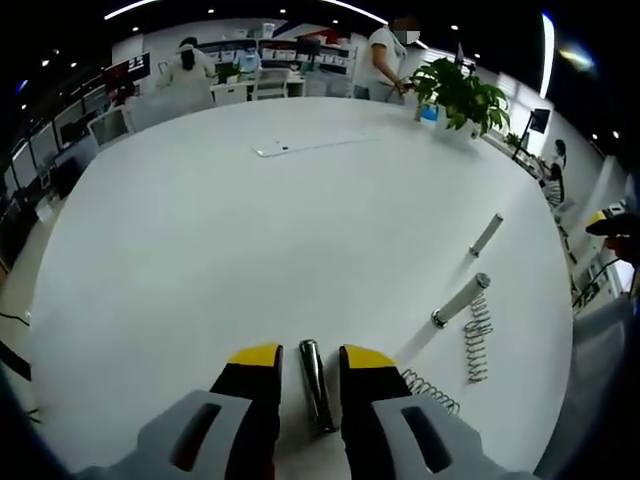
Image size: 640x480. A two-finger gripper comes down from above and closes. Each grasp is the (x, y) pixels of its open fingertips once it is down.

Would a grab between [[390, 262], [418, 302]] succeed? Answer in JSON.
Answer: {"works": false, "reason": "misses"}

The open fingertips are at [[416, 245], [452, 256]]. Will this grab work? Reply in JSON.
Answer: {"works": false, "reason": "misses"}

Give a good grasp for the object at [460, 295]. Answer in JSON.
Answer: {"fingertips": [[457, 322], [458, 286]]}

